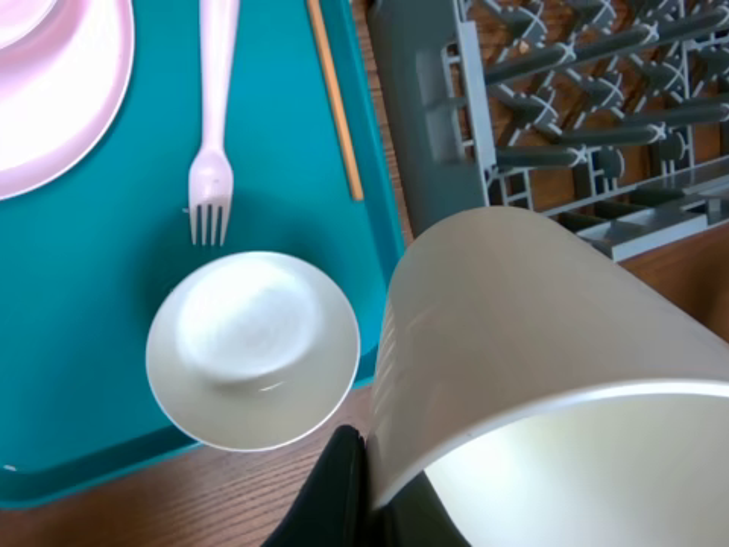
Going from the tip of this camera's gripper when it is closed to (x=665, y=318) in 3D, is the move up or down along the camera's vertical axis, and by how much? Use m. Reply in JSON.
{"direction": "up", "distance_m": 0.027}

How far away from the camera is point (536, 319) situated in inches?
3.17

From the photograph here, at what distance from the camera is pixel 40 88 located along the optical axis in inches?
10.27

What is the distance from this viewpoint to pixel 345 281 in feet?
1.085

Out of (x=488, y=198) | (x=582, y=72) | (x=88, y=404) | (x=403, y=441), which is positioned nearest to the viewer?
(x=403, y=441)

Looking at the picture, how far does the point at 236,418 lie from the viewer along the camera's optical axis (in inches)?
11.78

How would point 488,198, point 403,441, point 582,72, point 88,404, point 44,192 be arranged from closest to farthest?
point 403,441 → point 488,198 → point 44,192 → point 88,404 → point 582,72

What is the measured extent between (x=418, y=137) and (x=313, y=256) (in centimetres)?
10.0

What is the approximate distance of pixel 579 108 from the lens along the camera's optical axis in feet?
1.093

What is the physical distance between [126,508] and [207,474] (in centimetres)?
5.5

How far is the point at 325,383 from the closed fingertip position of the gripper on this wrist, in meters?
0.213

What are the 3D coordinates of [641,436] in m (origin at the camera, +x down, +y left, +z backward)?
(0.038, -0.064, -0.113)

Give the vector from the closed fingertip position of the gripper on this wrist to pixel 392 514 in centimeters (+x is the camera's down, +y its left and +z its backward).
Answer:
(-0.4, -0.4, 3.4)

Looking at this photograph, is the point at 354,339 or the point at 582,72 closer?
the point at 354,339

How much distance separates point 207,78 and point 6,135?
0.357 ft

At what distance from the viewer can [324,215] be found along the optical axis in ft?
1.042

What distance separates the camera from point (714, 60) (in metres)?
0.347

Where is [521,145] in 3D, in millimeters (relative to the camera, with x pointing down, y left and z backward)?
(-87, -106, -332)

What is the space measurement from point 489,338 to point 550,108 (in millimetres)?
277

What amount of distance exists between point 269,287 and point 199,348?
0.058 m

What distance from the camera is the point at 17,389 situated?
0.953ft

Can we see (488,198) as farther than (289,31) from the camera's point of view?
No

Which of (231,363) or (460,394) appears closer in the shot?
(460,394)

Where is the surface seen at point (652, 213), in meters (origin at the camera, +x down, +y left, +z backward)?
(-0.038, -0.181, -0.307)

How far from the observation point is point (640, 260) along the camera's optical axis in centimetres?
39.2

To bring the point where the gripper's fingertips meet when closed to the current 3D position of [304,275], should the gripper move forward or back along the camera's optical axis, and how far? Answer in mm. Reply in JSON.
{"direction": "forward", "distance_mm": 184}

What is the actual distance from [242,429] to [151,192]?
15.0cm
